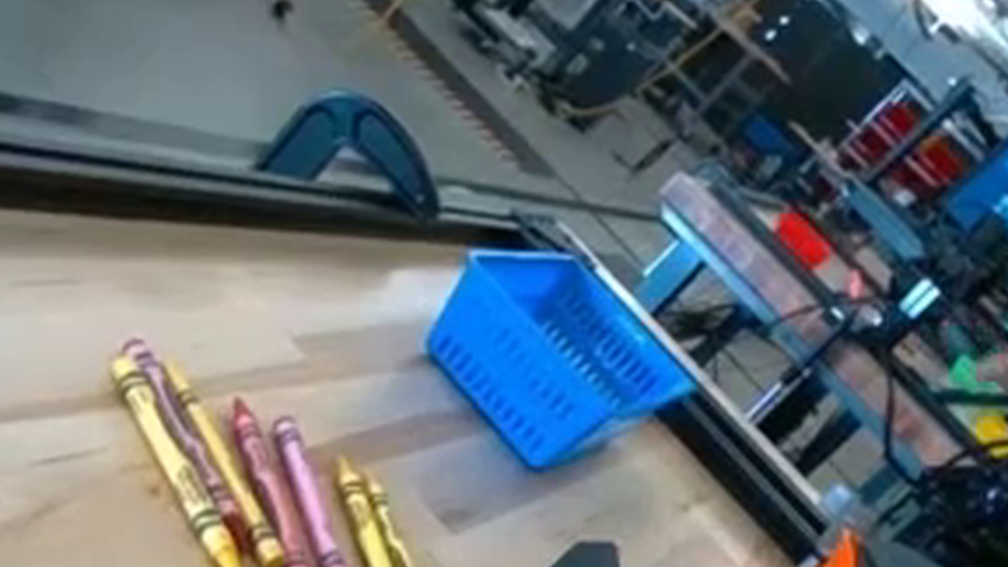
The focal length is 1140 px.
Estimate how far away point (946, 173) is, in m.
3.166
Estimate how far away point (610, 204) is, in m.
4.646
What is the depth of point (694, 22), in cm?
446.4
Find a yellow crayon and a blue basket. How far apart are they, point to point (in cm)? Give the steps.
Yellow crayon: at (131, 379), depth ≈ 37.8 cm
Blue basket: at (544, 348), depth ≈ 54.7 cm
Difference in the image plane ≈ 12.5 cm
Depth difference = 54.7 - 37.8 = 16.9 cm
Straight-line distance = √(difference in the image plane² + depth difference²) = √(12.5² + 16.9²) = 21.0 cm
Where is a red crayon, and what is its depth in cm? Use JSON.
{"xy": [264, 470], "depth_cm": 39.5}
